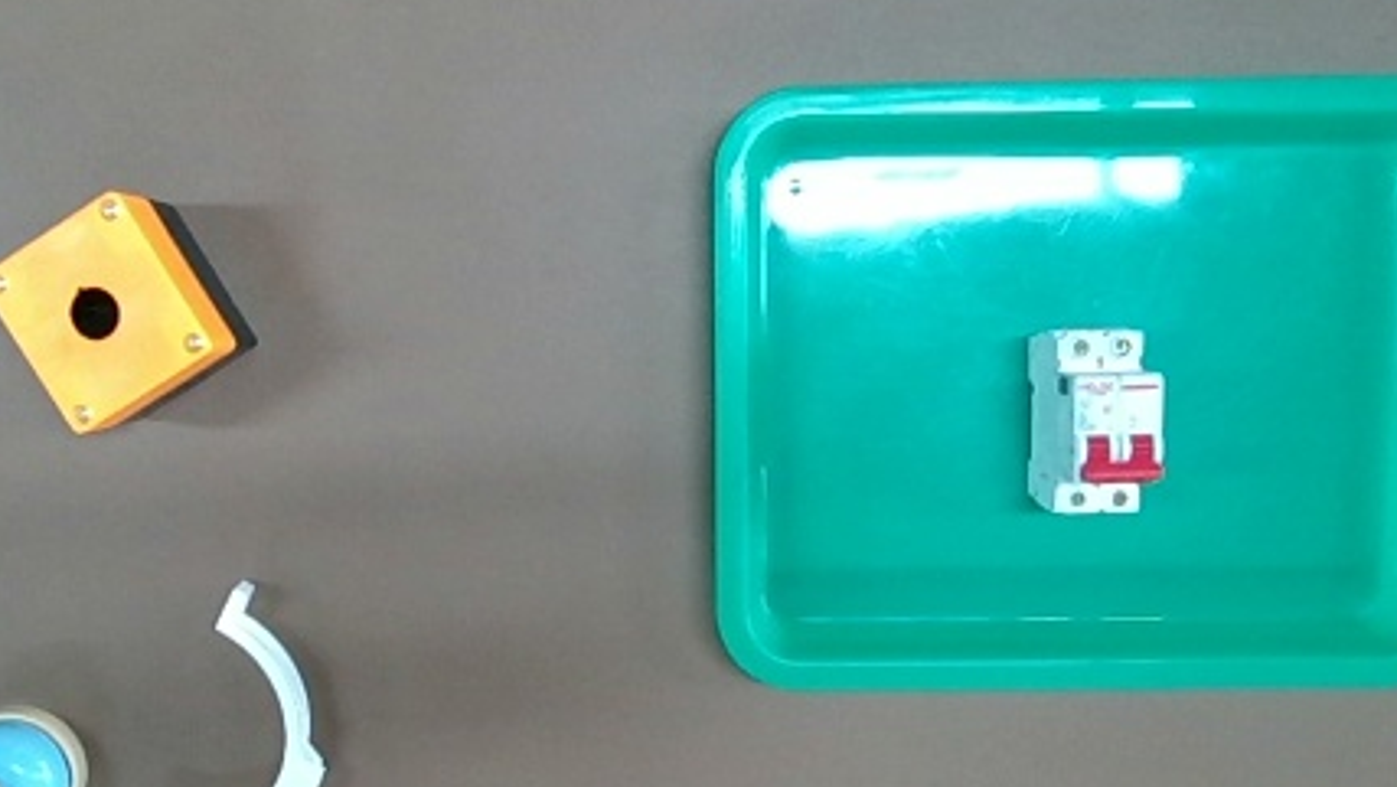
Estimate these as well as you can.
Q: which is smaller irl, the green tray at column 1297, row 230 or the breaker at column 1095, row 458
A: the breaker
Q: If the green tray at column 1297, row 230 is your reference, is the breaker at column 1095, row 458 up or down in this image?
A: down
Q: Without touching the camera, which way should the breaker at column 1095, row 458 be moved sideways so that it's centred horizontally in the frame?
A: left
